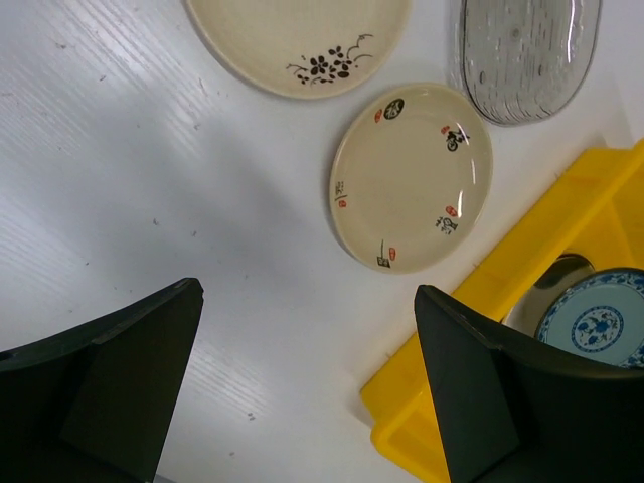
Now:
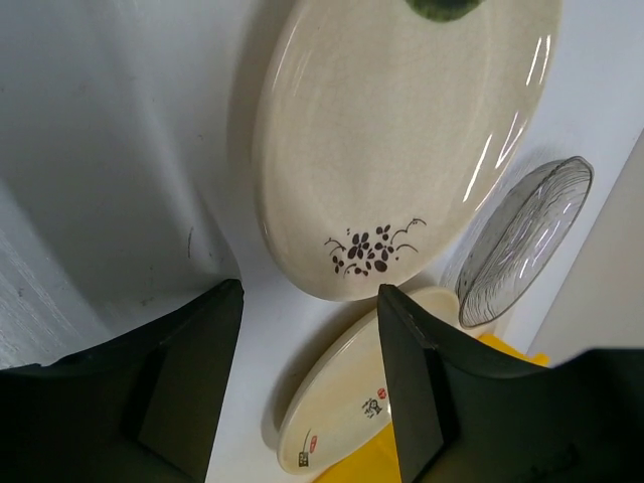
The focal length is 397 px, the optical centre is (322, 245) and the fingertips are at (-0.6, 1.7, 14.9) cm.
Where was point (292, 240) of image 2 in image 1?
[258, 69]
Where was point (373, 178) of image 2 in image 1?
[302, 17]
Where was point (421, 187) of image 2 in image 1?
[351, 11]
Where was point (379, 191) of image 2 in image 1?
[314, 23]
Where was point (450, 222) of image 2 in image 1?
[392, 26]
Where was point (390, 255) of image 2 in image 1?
[350, 65]
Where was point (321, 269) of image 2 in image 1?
[288, 83]
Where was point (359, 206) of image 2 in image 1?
[302, 38]
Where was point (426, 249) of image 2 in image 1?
[379, 52]
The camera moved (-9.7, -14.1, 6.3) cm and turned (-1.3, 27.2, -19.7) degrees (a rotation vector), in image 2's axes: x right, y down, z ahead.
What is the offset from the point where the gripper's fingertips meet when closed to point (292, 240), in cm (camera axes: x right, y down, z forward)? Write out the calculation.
Same point in image 1: (258, 69)
Lens distortion: small
Without the rotation = (258, 69) rotated by (1.3, -27.2, 19.7) degrees = (118, -23)
Shift in y = -23 − 240 = -263 px
Pixels from centre = -23 − 245 = -268 px
Depth = (focal length × move down − pixels from centre × move ahead) ÷ shift = (397 × (-14.1) − (-268) × 6.3) ÷ (-263) = (-5597.7 − (-1688.4)) ÷ (-263) = -3909.3 ÷ (-263) = 14.9 cm
Right of the camera = (x − centre x) × depth ÷ focal length = (292 − 322) × 14.9 ÷ 397 = -1.1 cm
Down from the camera = (y − centre y) × depth ÷ focal length = (240 − 245) × 14.9 ÷ 397 = -0.2 cm
Offset = (right, down, depth) − fingertips = (-1.1, -0.2, 14.9) − (-0.6, 1.7, 14.9) = (-0.5, -1.9, 0.0) cm
If I closed now, would that point be between the fingertips? maybe
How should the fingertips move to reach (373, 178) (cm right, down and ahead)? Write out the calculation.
Same point in image 1: (302, 17)
Lens distortion: small
Without the rotation = (302, 17) rotated by (1.3, -27.2, 19.7) degrees = (191, -45)
Shift in y = -45 − 178 = -223 px
Pixels from centre = -45 − 245 = -290 px
Depth = (focal length × move down − pixels from centre × move ahead) ÷ shift = (397 × (-14.1) − (-290) × 6.3) ÷ (-223) = (-5597.7 − (-1827)) ÷ (-223) = -3770.7 ÷ (-223) = 16.9 cm
Right of the camera = (x − centre x) × depth ÷ focal length = (373 − 322) × 16.9 ÷ 397 = 2.2 cm
Down from the camera = (y − centre y) × depth ÷ focal length = (178 − 245) × 16.9 ÷ 397 = -2.9 cm
Offset = (right, down, depth) − fingertips = (2.2, -2.9, 16.9) − (-0.6, 1.7, 14.9) = (2.8, -4.6, 2.0) cm
If I closed now, would that point be between the fingertips? no
